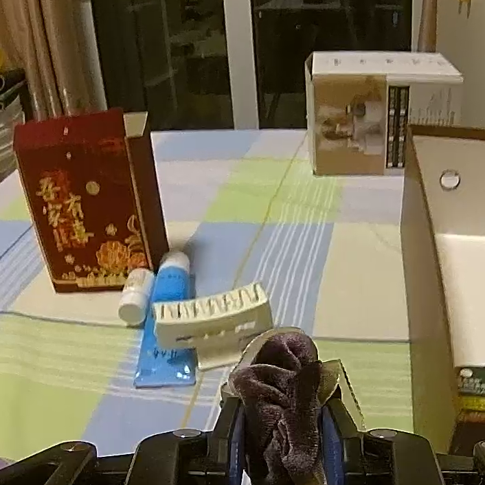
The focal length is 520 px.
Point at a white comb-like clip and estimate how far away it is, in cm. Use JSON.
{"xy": [213, 326], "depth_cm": 37.9}
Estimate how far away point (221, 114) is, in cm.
194.5
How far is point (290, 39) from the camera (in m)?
1.763
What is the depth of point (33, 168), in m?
0.394
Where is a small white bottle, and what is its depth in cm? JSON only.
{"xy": [141, 279], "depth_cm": 44.0}
